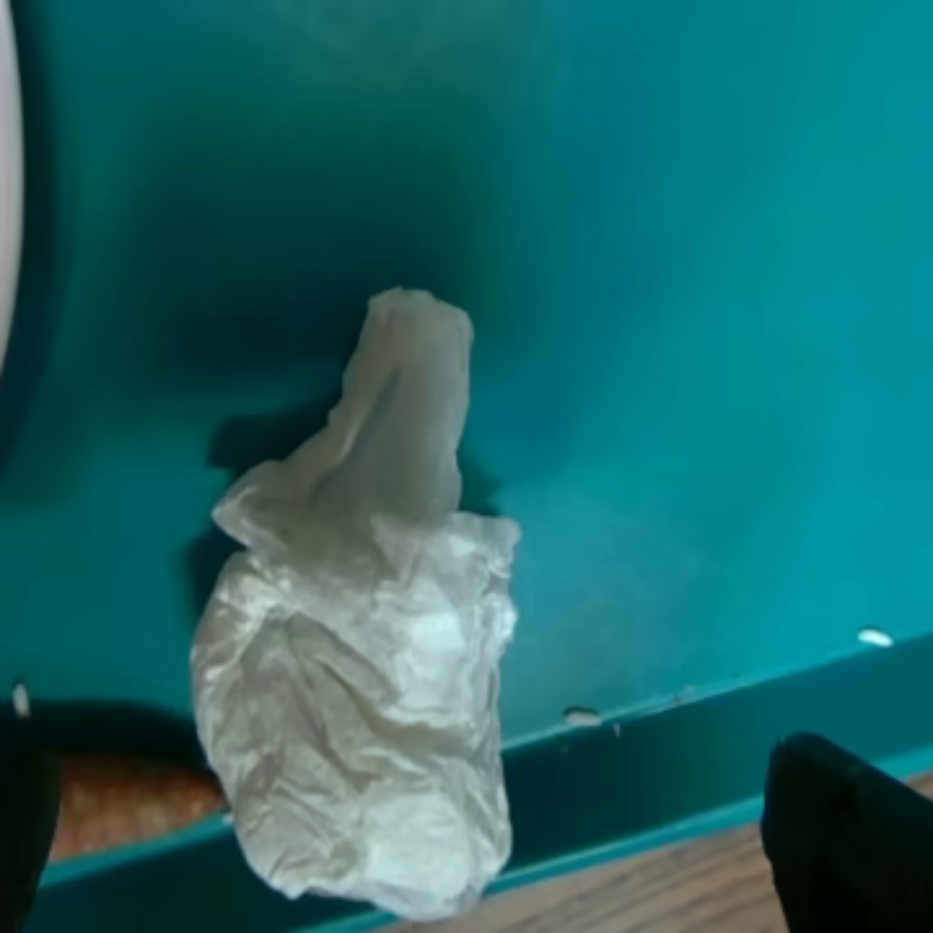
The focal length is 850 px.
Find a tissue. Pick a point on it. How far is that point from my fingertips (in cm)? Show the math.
Where the fingertips would meet: at (406, 767), depth ≈ 9.5 cm
Tissue: at (356, 623), depth ≈ 11.3 cm
Ahead = object depth - fingertip depth = 11.3 - 9.5 = 1.8 cm
Right of the fingertips ≈ -0.7 cm
Down from the fingertips ≈ -1.3 cm
Total distance = √(ahead² + right² + down²) = √(1.8² + (-0.7)² + (-1.3)²) = 2.3 cm
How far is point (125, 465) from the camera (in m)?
0.120
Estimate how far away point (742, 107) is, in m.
0.112
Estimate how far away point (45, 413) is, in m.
0.117
